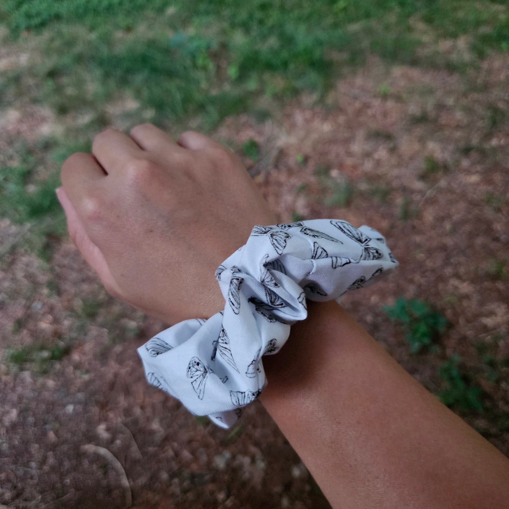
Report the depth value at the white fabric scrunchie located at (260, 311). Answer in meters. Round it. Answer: 0.26 meters
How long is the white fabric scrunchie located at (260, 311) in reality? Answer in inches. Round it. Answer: 4 inches
